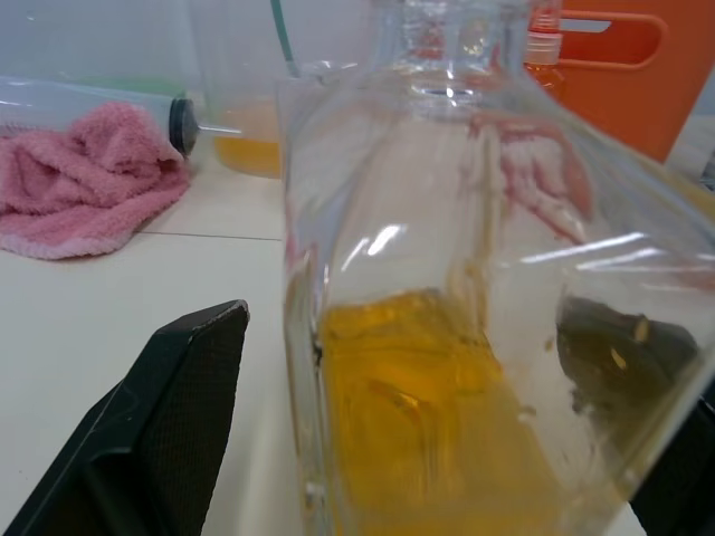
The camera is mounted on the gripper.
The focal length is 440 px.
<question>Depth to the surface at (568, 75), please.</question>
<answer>About 270 mm.</answer>
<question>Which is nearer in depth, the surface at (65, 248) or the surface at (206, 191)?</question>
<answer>The surface at (65, 248).</answer>
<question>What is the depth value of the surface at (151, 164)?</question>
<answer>About 290 mm.</answer>
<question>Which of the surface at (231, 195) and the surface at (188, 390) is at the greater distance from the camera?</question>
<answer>The surface at (231, 195).</answer>
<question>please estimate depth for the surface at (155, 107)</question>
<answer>About 310 mm.</answer>
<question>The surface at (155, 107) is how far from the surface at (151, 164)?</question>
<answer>About 50 mm.</answer>
